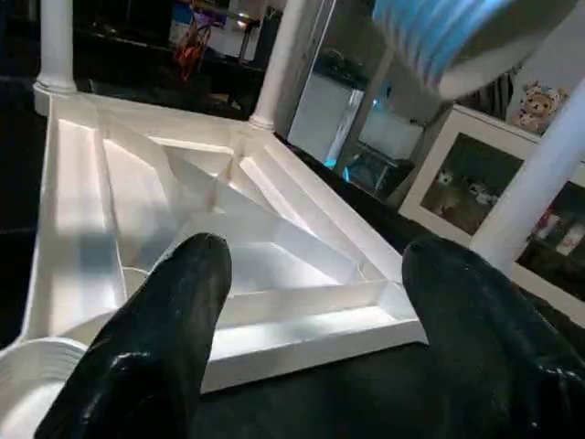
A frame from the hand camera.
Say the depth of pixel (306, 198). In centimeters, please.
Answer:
48.9 centimeters
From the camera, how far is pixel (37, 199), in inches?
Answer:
13.8 inches
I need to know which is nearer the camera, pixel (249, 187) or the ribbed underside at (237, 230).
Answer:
the ribbed underside at (237, 230)
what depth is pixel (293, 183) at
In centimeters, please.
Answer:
51.9 centimeters
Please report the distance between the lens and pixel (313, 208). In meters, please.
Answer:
0.478 meters
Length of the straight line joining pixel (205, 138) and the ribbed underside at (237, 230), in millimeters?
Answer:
270 millimeters
